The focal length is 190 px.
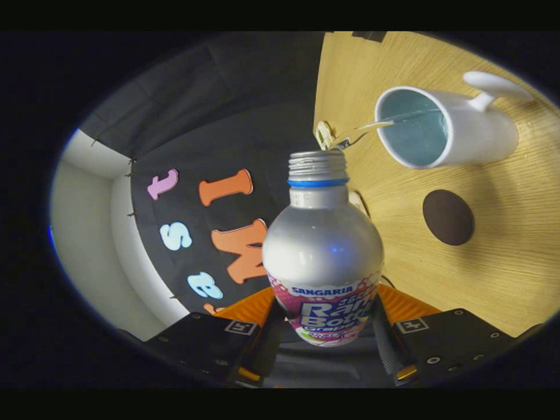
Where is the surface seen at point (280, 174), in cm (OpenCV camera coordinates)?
(0.0, -15.3, 71.5)

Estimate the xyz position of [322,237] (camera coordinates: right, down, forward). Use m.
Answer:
(0.018, 0.013, 0.077)

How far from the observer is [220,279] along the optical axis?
800 mm

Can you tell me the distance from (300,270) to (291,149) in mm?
688

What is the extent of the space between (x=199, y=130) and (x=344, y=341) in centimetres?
90.1

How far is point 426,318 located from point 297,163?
0.346 feet

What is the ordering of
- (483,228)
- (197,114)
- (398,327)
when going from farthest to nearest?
(197,114), (483,228), (398,327)

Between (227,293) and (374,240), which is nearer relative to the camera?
(374,240)

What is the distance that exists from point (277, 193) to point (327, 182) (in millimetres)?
647

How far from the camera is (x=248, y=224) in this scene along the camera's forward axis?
0.751 meters

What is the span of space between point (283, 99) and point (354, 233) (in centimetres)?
77.1

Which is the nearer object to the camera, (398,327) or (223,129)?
(398,327)

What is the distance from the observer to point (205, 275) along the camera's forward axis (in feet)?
2.646

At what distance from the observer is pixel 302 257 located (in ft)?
0.254

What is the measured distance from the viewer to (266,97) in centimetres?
64.2

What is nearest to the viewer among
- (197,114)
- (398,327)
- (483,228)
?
(398,327)

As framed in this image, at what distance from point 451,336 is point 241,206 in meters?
0.747

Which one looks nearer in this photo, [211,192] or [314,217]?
[314,217]

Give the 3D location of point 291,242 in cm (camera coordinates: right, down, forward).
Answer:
(0.5, 1.6, 8.2)

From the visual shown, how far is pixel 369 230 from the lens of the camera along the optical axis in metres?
0.083

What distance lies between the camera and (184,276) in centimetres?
82.4

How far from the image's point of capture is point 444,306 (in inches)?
5.80

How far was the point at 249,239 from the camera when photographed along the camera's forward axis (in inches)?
29.86
